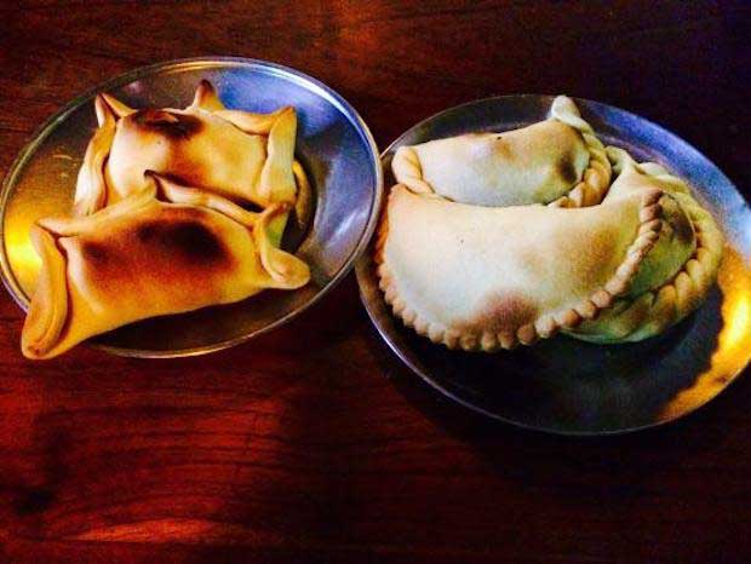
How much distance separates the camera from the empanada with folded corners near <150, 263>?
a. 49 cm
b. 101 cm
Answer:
a
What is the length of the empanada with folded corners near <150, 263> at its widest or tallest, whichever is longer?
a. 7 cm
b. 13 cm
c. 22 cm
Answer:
b
